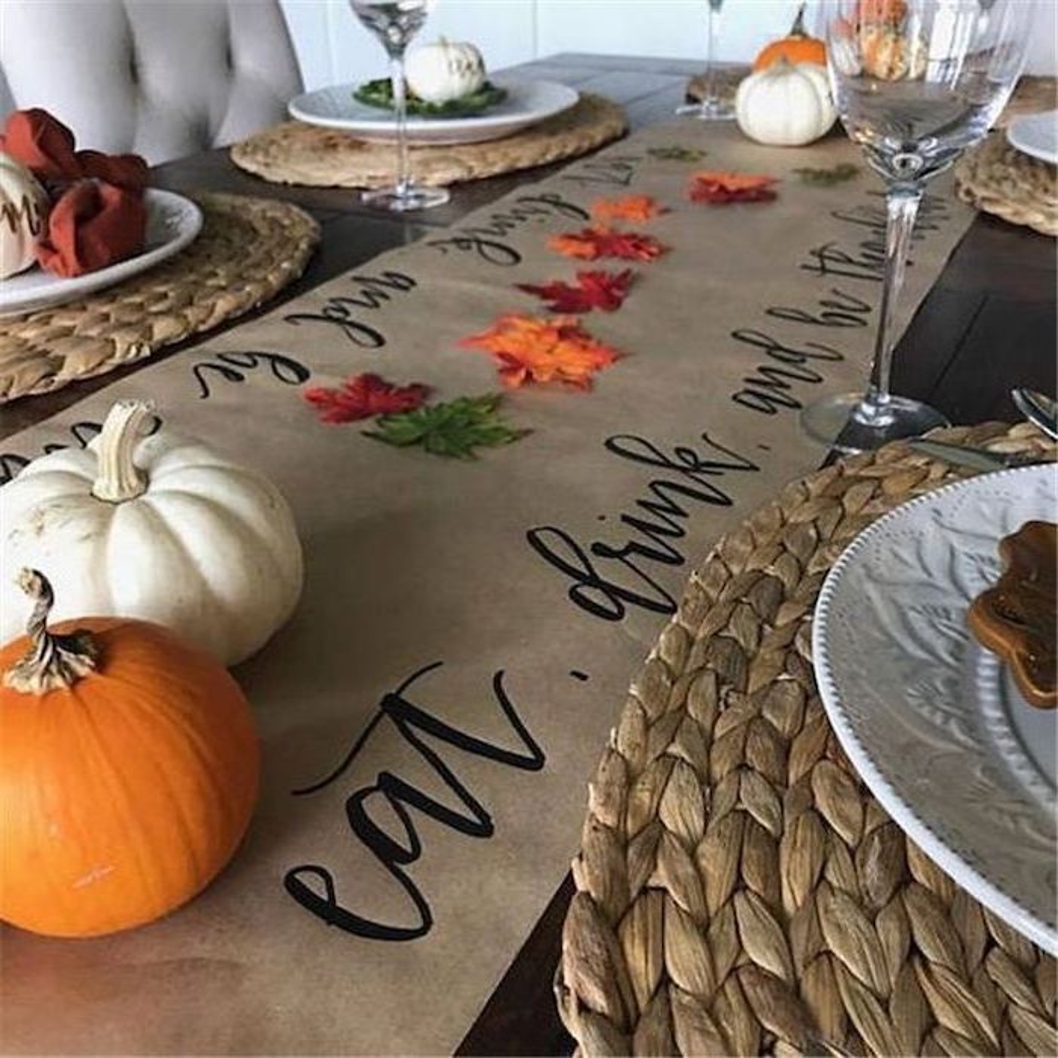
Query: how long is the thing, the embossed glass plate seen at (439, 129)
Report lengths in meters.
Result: About 0.27 m.
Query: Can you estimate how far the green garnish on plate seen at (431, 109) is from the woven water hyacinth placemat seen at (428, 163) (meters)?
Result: They're about 0.10 m apart.
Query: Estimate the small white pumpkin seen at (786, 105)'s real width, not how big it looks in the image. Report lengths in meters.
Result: 0.09 m or so.
